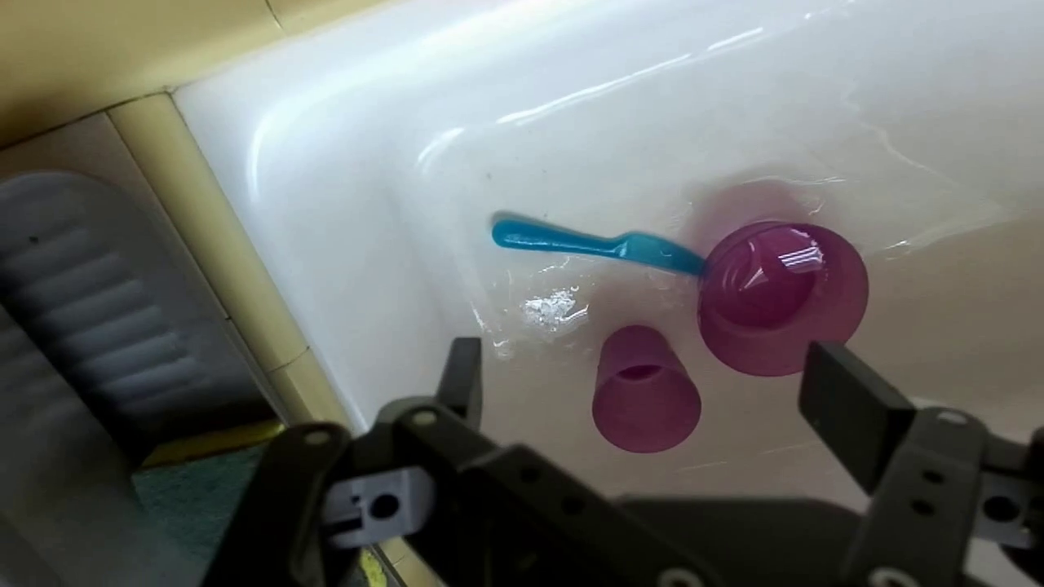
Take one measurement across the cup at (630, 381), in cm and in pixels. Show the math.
Real size ≈ 9.8 cm
Edges: (605, 341), (671, 447)
Apparent size = √((671 - 605)² + (447 - 341)²) = 125 px
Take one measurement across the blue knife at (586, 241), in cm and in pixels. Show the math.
Real size ≈ 16.6 cm
Edges: (491, 227), (704, 260)
Apparent size = √((704 - 491)² + (260 - 227)²) = 216 px
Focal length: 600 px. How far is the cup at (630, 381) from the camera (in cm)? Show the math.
Depth = focal length × real size / apparent size = 600 × 9.8 / 125 = 47.0 cm
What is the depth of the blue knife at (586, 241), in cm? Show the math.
Depth = focal length × real size / apparent size = 600 × 16.6 / 216 = 46.1 cm
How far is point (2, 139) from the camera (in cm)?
27.0
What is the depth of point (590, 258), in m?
0.468
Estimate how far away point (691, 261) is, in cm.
46.4
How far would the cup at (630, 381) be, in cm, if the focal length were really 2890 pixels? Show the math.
Depth = focal length × real size / apparent size = 2890 × 9.8 / 125 = 226.6 cm
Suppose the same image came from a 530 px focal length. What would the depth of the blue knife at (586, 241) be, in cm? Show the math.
Depth = focal length × real size / apparent size = 530 × 16.6 / 216 = 40.7 cm
